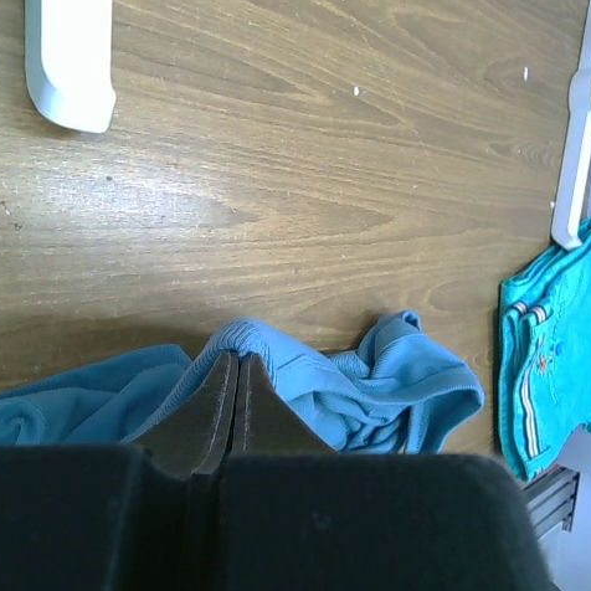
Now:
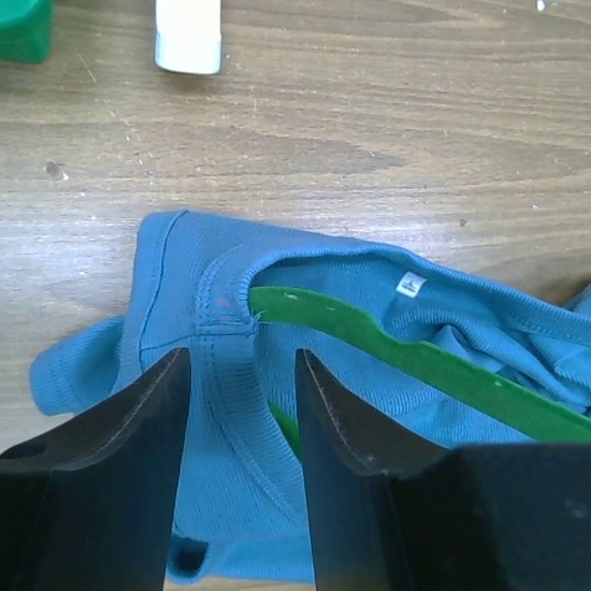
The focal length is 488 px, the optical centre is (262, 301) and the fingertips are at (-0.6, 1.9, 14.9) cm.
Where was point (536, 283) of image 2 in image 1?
[340, 316]
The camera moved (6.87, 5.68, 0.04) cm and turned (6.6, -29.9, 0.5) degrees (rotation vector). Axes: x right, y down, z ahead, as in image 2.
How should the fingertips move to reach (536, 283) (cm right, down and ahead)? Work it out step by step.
In image 1: (340, 316)
Lens distortion: small
Without the rotation = (340, 316) rotated by (-6.6, 29.9, -0.5) degrees = (661, 384)
Disparity in x = 661 − 536 = 125 px
Pixels from centre = 661 − 262 = 399 px
Depth = (focal length × move right − pixels from centre × move ahead) ÷ disparity = (488 × 6.87 − 399 × 0.04) ÷ 125 = (3352.56 − 15.96) ÷ 125 = 3336.6 ÷ 125 = 26.7 cm
Right of the camera ≈ 15.2 cm
Down from the camera ≈ -1.0 cm
From the fingertips = (right, down, depth) − fingertips = (15.2, -1.0, 26.7) − (-0.6, 1.9, 14.9) = (15.8, -2.9, 11.8) cm
Between the fingers? no
